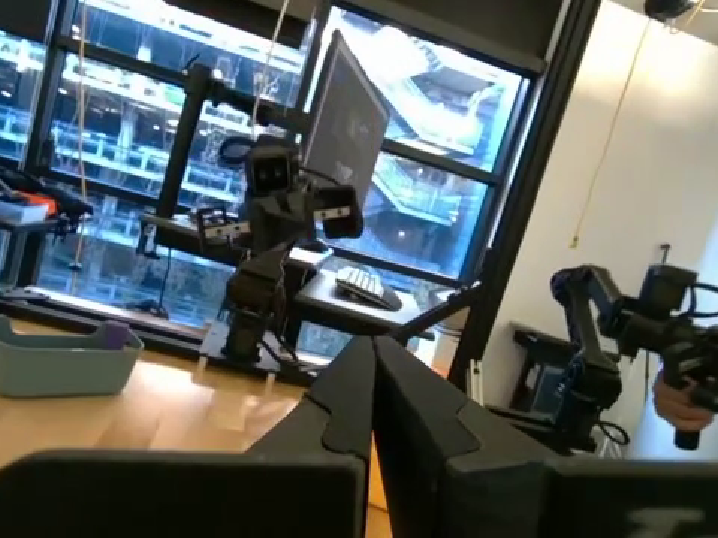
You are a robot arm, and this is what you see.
In the depth comparison of the spot at pixel (712, 66) and the spot at pixel (255, 220), the closer one is the spot at pixel (255, 220).
In camera coordinates, the spot at pixel (9, 266) has a depth of 2.94 m.
Between the spot at pixel (27, 296) and the spot at pixel (9, 266), the distance is 2.82 m.
Measured point to point, the spot at pixel (712, 66) and the spot at pixel (45, 160) are 4.44 m apart.
Checking the spot at pixel (27, 296) against the spot at pixel (138, 69), the one with less depth is the spot at pixel (27, 296).
Looking through the camera, the spot at pixel (62, 129) is about 3.12 m away.
The camera sees the spot at pixel (45, 160) at a depth of 3.13 m.
